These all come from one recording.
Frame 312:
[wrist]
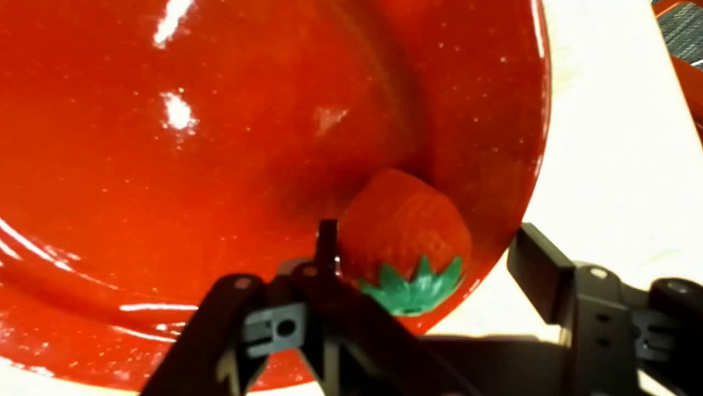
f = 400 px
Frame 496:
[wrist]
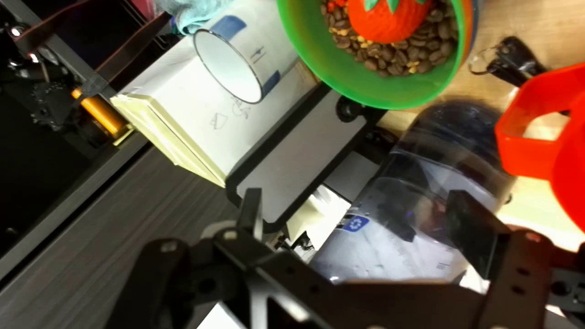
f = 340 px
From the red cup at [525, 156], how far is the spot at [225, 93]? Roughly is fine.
0.24 meters

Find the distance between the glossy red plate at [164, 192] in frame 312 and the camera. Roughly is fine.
0.16 meters

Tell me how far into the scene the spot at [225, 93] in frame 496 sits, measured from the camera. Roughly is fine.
0.31 meters

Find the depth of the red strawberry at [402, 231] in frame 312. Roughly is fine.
0.13 meters

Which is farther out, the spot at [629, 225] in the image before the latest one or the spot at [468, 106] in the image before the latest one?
the spot at [629, 225] in the image before the latest one

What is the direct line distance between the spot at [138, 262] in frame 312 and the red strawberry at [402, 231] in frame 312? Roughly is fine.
0.12 meters

